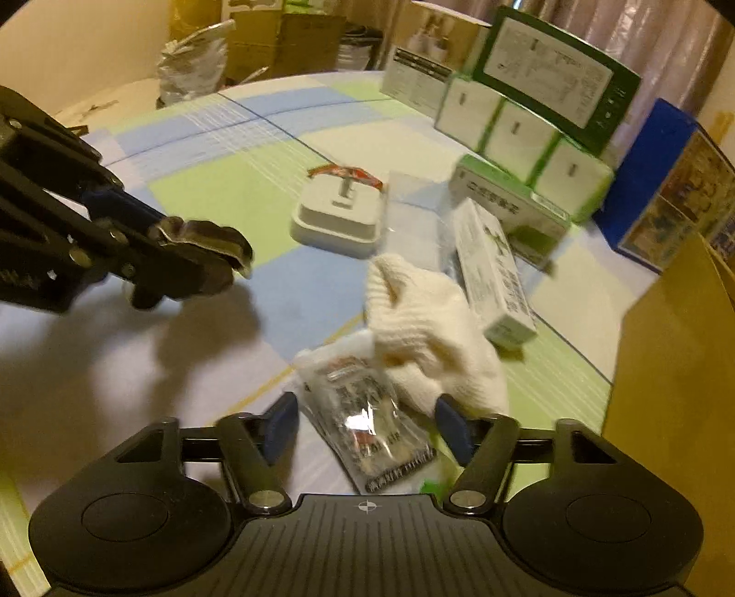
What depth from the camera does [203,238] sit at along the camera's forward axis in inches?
5.22

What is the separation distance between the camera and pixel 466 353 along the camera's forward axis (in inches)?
6.06

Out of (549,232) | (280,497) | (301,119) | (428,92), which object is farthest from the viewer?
(428,92)

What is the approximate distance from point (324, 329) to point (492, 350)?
95 mm

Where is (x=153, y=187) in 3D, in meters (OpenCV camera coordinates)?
(-0.185, -0.113, 0.243)

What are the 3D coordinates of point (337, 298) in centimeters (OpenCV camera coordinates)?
(-1.8, -1.2, 21.8)

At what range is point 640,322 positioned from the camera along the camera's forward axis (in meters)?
0.25

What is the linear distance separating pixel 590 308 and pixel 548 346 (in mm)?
95

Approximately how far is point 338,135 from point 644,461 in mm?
420

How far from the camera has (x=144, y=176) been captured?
0.25 metres

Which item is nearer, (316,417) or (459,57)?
(316,417)

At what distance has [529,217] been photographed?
272mm

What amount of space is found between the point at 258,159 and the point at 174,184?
0.09 m

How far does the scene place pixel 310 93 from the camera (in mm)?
442

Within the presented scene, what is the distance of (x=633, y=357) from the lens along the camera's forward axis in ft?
0.74

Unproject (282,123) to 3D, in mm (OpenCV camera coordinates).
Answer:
(-101, -234, 360)

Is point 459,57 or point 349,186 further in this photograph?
point 459,57

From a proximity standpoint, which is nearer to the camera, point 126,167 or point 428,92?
point 126,167

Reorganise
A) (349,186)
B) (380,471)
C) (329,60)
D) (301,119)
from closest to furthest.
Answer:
(380,471) → (349,186) → (301,119) → (329,60)

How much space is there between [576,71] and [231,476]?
485 mm

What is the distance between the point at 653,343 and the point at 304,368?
10.28 inches

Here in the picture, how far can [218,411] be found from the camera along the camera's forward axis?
154 millimetres

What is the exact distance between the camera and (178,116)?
333mm
